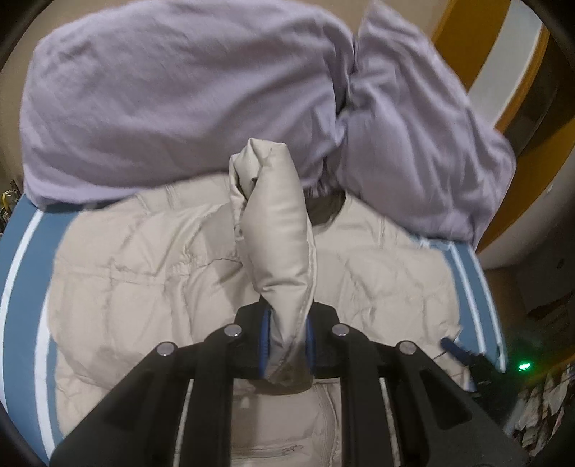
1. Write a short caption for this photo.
A robot gripper reaches over a pale jacket spread out in front of a crumpled greyish-purple fabric.
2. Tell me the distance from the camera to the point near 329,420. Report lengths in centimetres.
15.8 centimetres.
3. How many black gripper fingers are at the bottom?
There are two black gripper fingers.
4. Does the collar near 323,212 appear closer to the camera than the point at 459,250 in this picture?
Yes.
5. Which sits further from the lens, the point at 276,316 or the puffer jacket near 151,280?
The puffer jacket near 151,280.
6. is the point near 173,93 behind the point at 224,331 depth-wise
Yes.
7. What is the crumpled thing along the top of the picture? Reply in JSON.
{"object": "crumpled greyish-purple fabric"}
